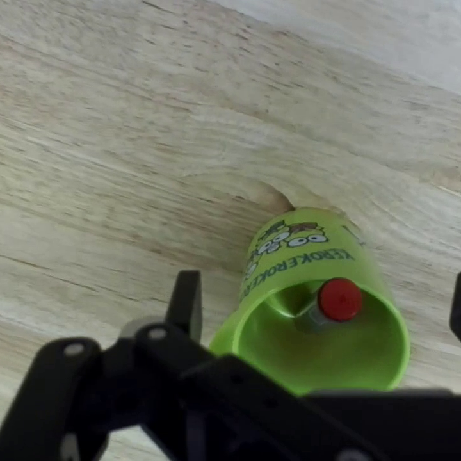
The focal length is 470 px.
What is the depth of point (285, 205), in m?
0.301
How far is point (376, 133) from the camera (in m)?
0.280
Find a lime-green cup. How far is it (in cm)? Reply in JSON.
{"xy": [306, 250], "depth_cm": 23.9}
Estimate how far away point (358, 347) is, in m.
0.262
